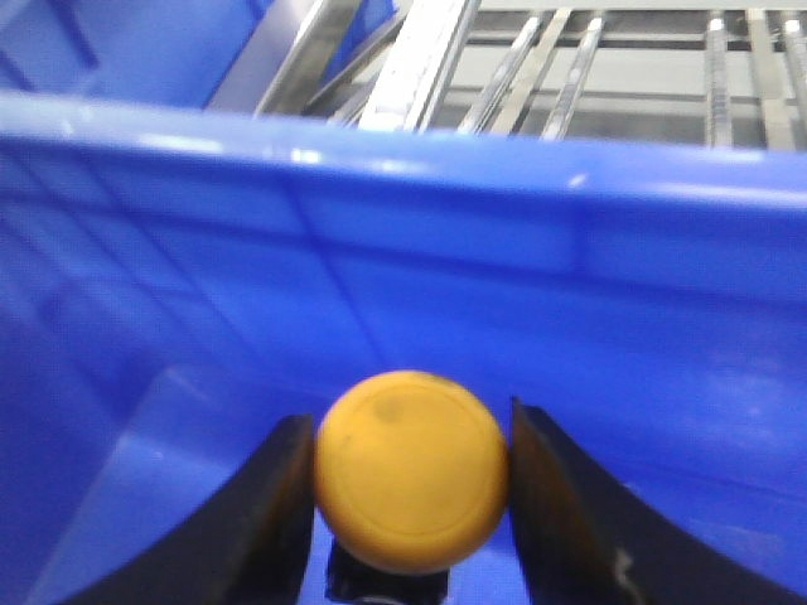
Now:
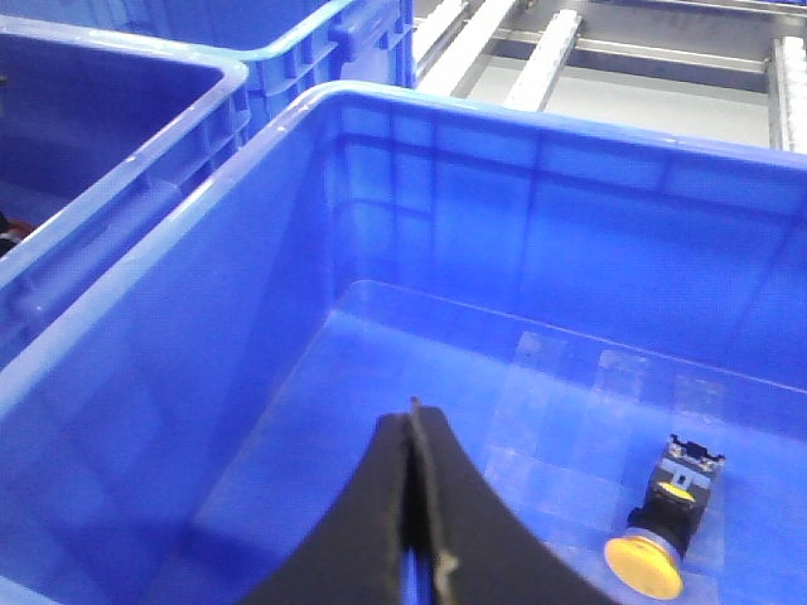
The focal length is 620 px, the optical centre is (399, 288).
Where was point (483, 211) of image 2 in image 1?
[271, 294]
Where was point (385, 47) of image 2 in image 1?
out of view
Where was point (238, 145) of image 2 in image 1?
out of view
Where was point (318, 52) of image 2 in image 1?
[1, 2]
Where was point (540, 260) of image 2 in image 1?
[403, 356]
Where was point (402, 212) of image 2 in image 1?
[161, 293]
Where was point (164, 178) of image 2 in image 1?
out of view
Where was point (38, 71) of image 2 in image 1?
out of view
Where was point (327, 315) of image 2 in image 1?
[112, 445]
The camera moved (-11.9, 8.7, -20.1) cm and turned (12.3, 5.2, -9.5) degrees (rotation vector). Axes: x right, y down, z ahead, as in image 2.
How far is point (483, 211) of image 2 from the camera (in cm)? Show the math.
In image 1: (271, 294)
Lens distortion: small
Corrected for the turn = (271, 294) rotated by (-12.3, -5.2, 9.5) degrees = (197, 403)
Shift in x = 197 - 483 = -286 px
Pixels from centre = 197 - 399 = -202 px
Depth = (focal length * move right - pixels from centre * move ahead) / shift = (620 * (-11.9) - (-202) * (-20.1)) / (-286) = (-7378 - 4060.2) / (-286) = -11438.2 / (-286) = 40.0 cm
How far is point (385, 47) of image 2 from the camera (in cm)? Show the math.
In image 1: out of view, so can't triangulate
Estimated depth ~ 60.8 cm
